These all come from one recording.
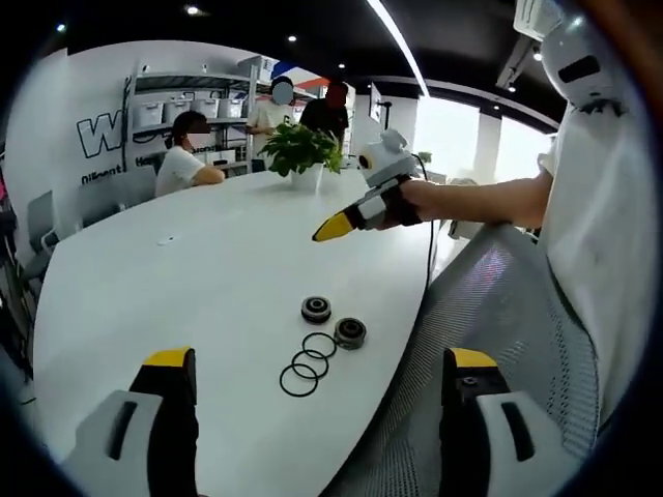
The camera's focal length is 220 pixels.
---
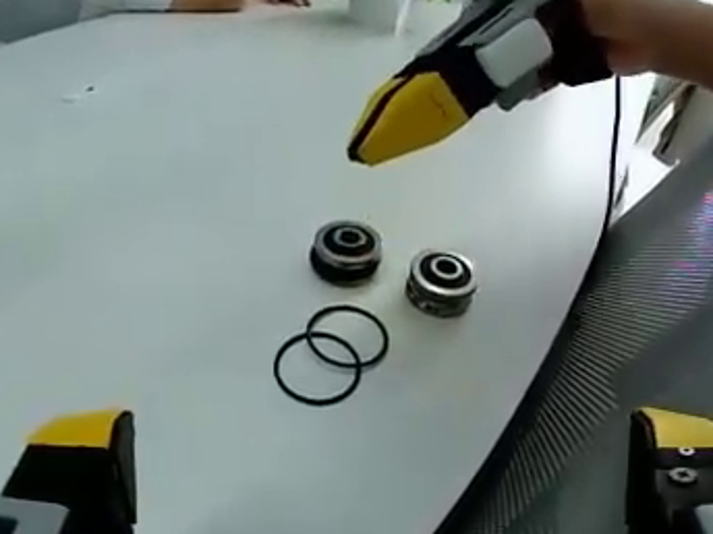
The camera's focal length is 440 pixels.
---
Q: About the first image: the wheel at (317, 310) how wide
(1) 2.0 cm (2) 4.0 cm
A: 2
